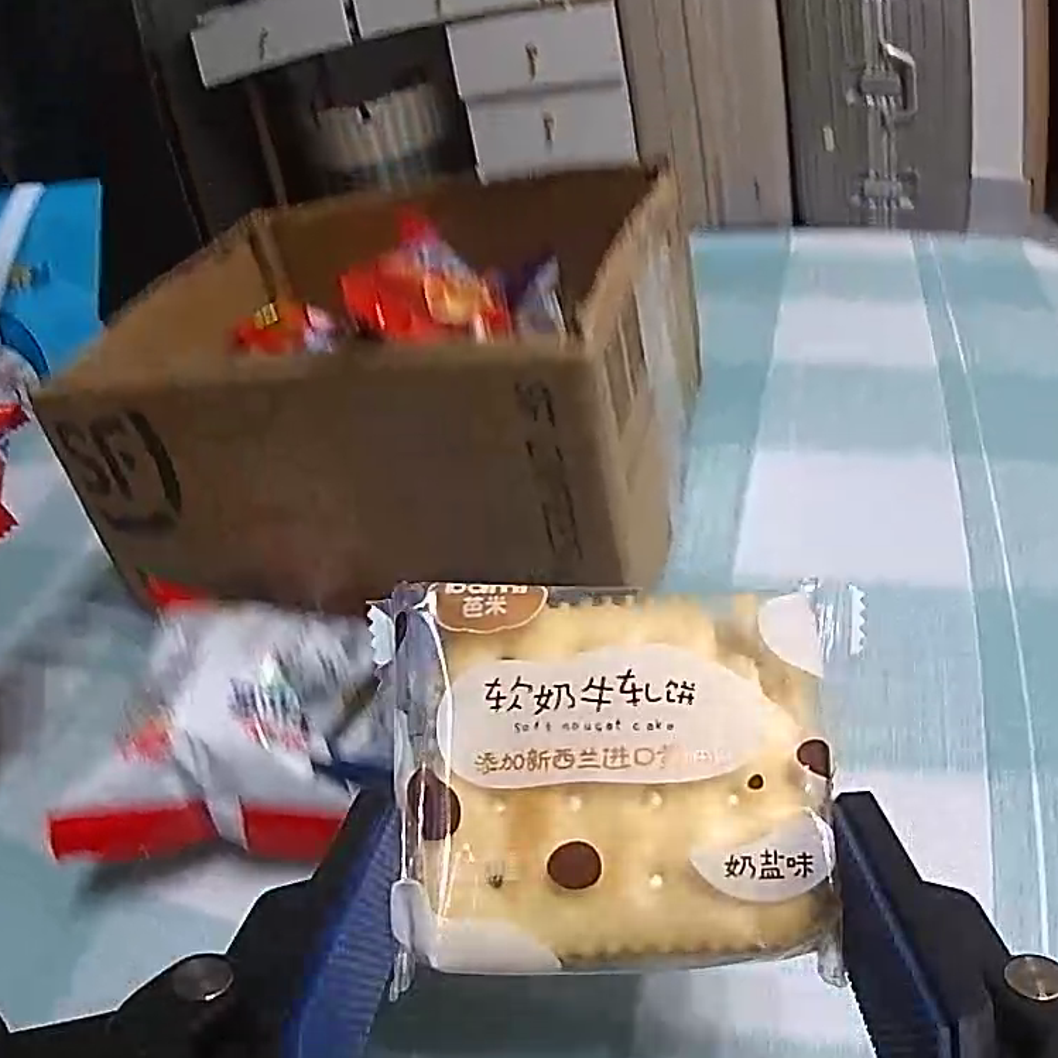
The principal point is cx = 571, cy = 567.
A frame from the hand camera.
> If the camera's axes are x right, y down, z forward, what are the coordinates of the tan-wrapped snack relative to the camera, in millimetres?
(-1, 23, 117)
